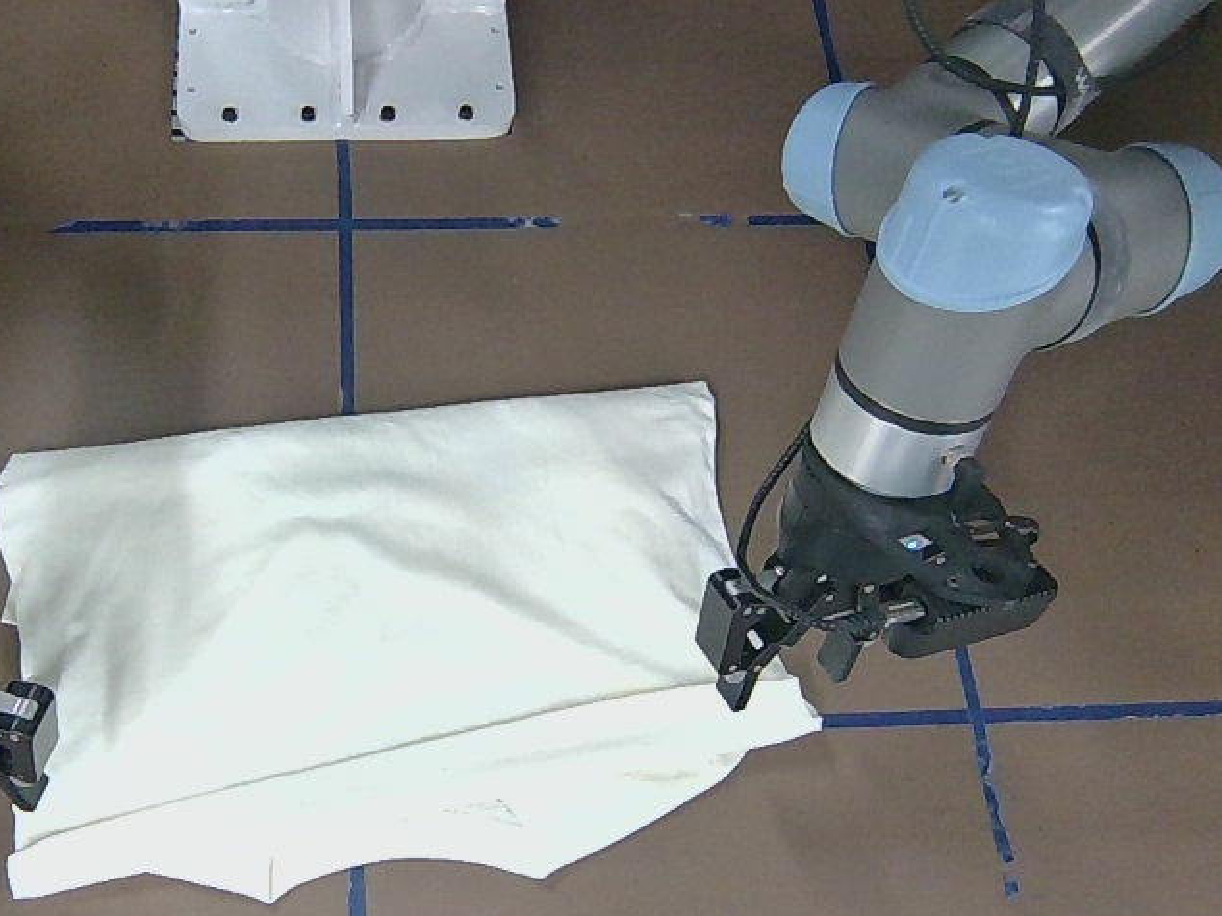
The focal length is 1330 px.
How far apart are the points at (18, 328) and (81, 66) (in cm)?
25.3
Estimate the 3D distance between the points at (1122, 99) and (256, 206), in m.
0.71
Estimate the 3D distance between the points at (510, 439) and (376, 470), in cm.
9.5
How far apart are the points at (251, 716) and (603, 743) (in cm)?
21.8
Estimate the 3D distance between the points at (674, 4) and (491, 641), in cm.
60.5
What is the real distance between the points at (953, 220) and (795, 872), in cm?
43.2
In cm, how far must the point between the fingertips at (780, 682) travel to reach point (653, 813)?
11.4
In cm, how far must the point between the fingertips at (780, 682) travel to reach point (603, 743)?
11.5
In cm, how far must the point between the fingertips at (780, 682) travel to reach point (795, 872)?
12.6
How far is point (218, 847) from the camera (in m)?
0.78
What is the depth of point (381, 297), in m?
0.97
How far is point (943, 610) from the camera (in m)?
0.59
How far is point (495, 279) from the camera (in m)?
0.98
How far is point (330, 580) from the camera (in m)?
0.87
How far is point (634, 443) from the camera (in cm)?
89.7
